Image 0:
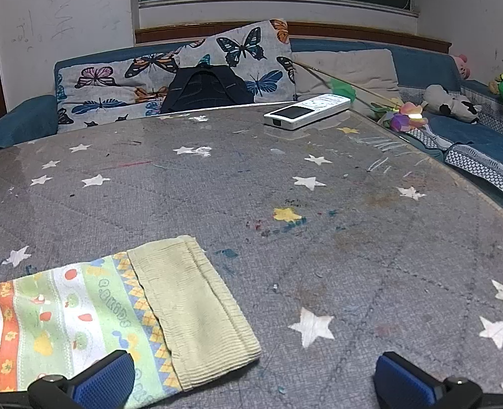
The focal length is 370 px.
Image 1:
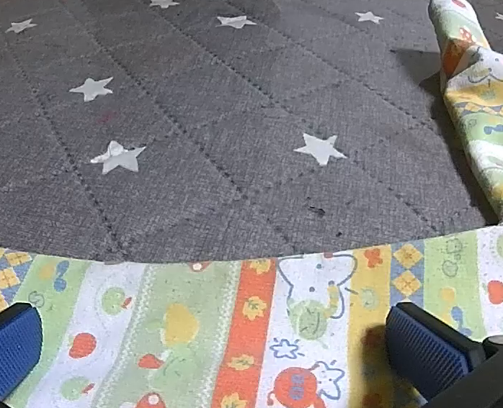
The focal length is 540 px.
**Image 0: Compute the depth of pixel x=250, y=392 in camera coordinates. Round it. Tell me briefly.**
Looking through the camera, pixel x=250, y=392 is about 6 inches away.

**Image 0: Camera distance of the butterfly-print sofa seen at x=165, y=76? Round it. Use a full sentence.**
The distance between the camera and the butterfly-print sofa seen at x=165, y=76 comes out to 67 inches.

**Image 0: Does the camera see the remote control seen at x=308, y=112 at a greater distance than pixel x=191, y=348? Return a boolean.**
True

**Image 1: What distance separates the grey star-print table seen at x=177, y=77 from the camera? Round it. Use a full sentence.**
The grey star-print table seen at x=177, y=77 is at a depth of 11 inches.

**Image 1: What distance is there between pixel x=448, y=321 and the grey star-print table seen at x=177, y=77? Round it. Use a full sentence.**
Pixel x=448, y=321 and the grey star-print table seen at x=177, y=77 sit about 8 inches from each other.

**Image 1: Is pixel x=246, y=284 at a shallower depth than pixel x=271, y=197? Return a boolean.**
True

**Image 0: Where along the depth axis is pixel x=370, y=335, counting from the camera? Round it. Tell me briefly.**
In camera coordinates, pixel x=370, y=335 has a depth of 7 inches.

